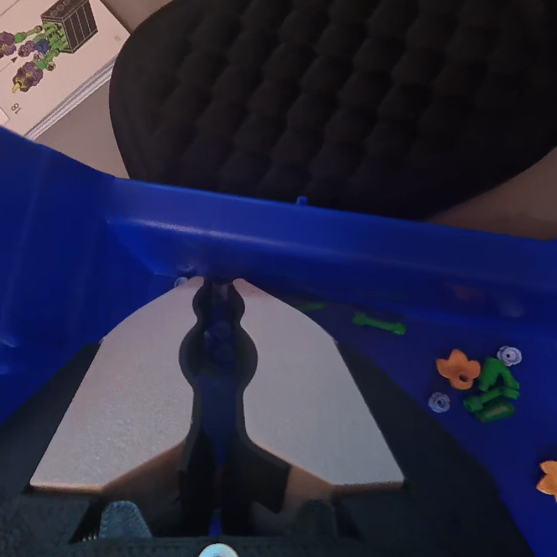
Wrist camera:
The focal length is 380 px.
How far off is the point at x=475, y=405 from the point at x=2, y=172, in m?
0.165
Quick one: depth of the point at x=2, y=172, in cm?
7.2
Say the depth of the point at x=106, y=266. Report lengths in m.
0.114
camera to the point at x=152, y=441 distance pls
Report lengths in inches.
2.6
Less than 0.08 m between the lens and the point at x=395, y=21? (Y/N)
N
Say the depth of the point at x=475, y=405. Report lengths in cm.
14.8
